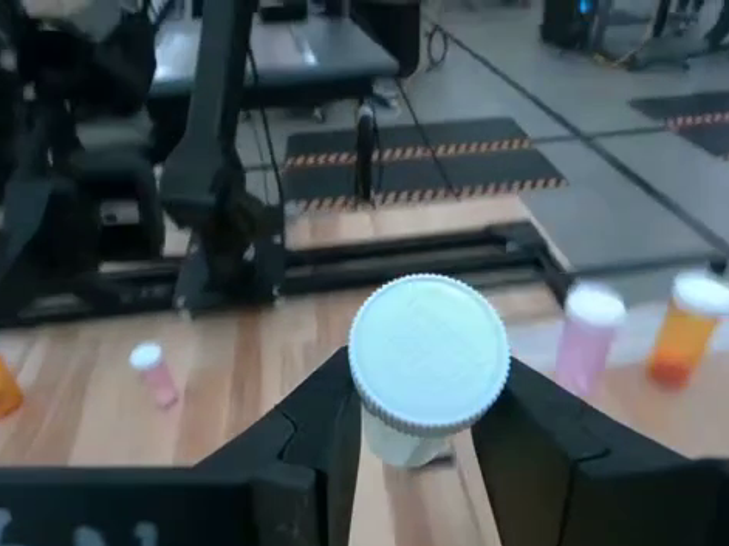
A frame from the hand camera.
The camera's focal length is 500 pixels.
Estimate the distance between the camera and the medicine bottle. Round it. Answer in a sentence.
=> Measured from the camera, the medicine bottle is 8cm away.
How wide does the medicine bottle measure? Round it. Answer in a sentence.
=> The true width of the medicine bottle is 3cm.
